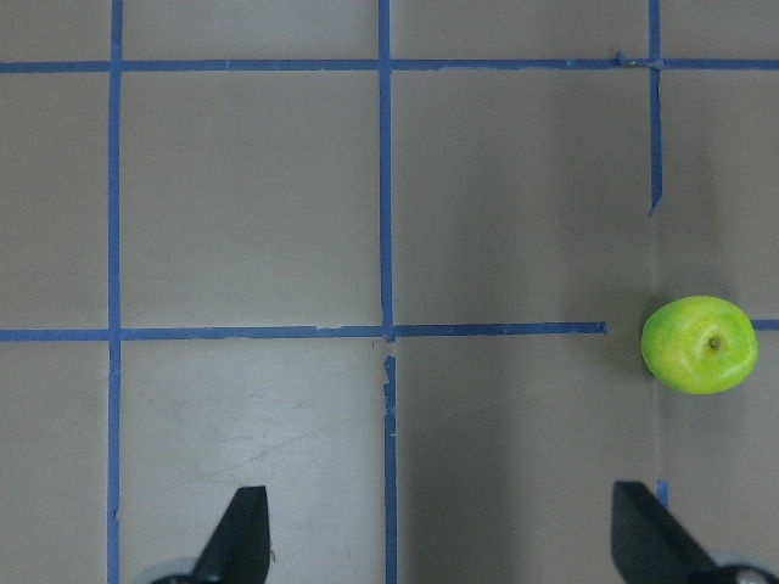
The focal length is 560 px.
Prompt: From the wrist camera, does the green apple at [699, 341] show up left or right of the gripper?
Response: right

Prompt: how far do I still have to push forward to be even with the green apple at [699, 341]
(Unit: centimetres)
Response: 28.0

